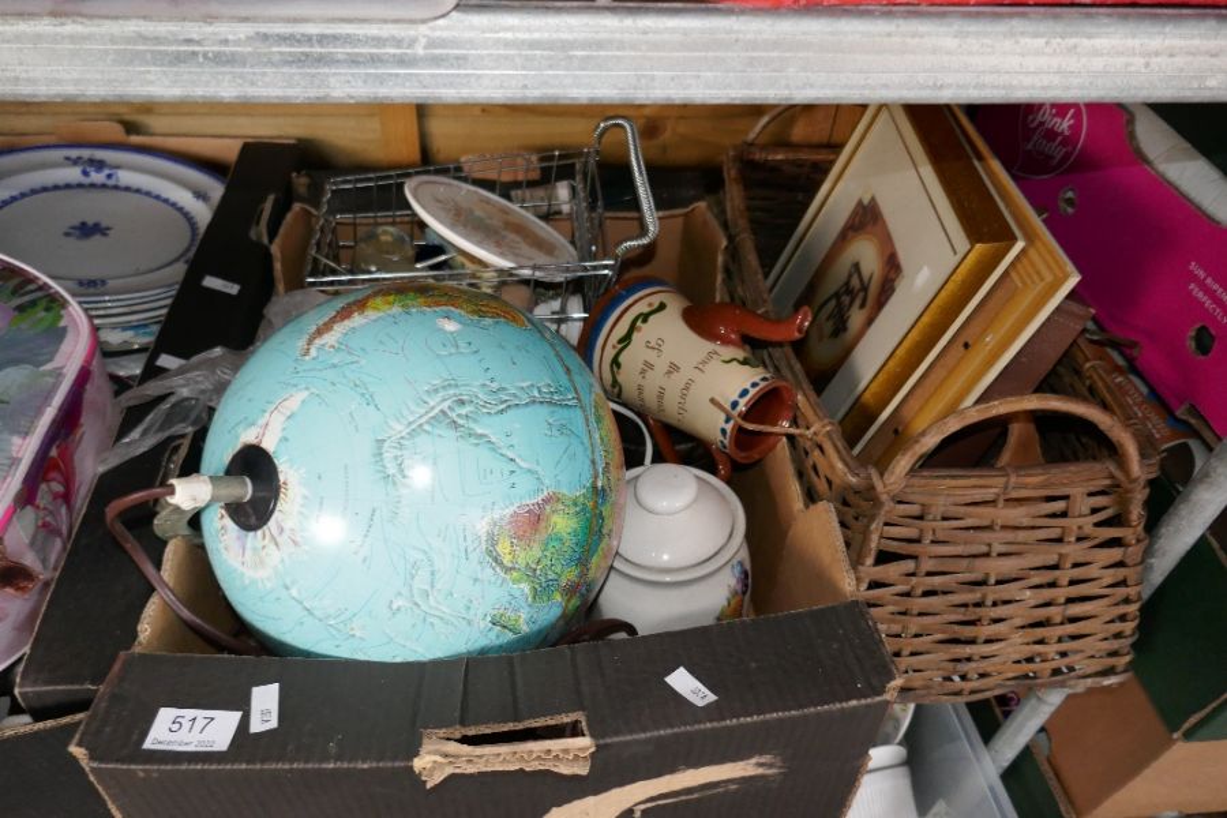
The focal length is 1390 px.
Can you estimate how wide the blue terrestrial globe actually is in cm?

Just about 23.5 centimeters.

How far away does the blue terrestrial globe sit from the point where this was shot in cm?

75.3 centimeters from the camera.

